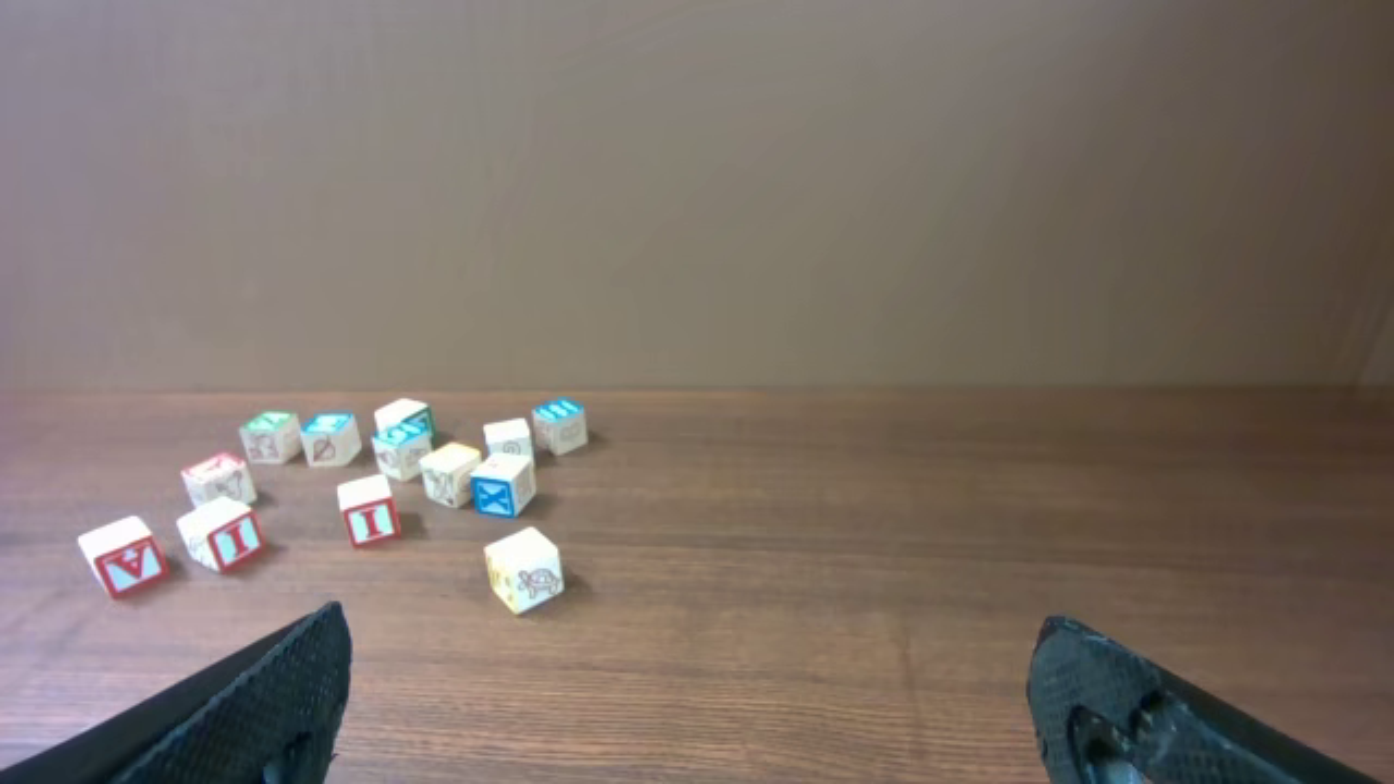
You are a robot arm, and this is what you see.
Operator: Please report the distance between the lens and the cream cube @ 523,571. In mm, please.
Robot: 370 mm
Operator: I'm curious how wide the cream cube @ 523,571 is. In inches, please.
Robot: 1.7 in
